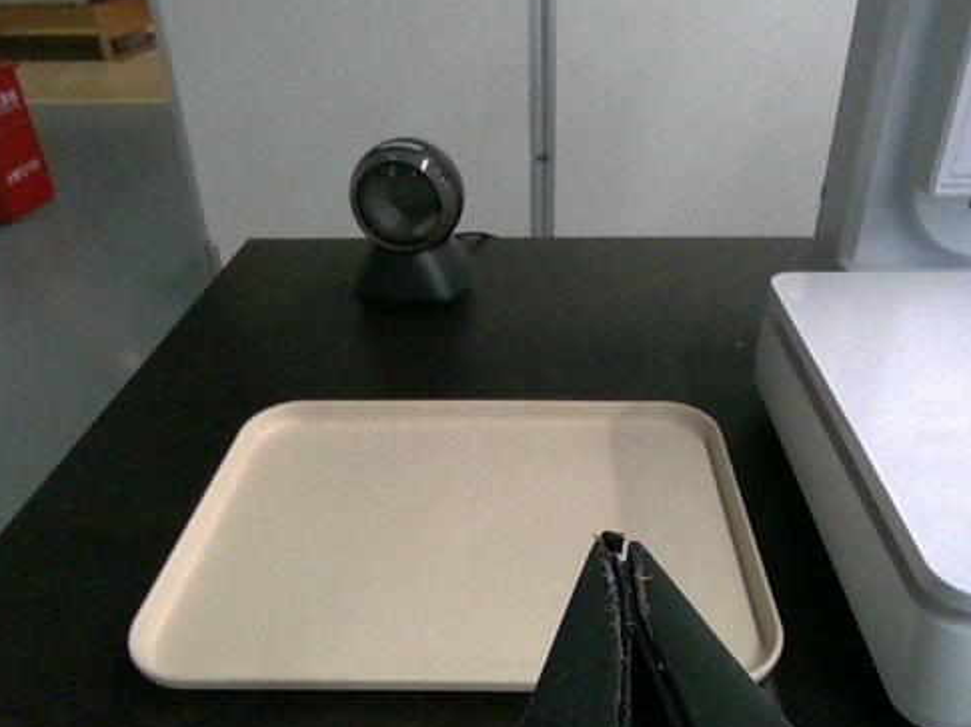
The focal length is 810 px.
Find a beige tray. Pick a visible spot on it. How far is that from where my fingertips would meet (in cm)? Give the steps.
Where the fingertips would meet: pixel (614, 569), depth ≈ 10.0 cm
Beige tray: pixel (371, 543), depth ≈ 44.4 cm
Ahead = object depth − fingertip depth = 44.4 − 10.0 = 34.4 cm
Right of the fingertips ≈ -10.4 cm
Down from the fingertips ≈ 6.4 cm
Total distance = √(ahead² + right² + down²) = √(34.4² + (-10.4)² + 6.4²) = 36.5 cm
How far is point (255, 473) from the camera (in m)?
0.495
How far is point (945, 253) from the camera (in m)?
0.592
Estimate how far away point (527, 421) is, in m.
0.538
